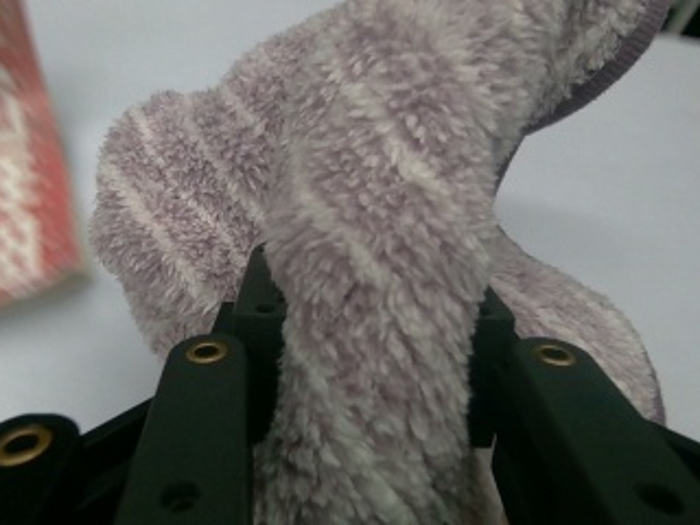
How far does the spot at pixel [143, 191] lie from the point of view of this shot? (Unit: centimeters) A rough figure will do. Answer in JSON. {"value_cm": 10}
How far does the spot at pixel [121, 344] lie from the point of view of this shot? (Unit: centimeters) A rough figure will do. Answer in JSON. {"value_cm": 16}
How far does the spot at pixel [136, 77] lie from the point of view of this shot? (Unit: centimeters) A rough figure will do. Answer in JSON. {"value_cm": 26}
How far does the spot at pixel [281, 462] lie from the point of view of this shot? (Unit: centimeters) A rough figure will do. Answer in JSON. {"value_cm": 7}
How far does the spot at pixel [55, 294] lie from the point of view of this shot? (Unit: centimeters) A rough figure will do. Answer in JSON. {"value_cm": 16}
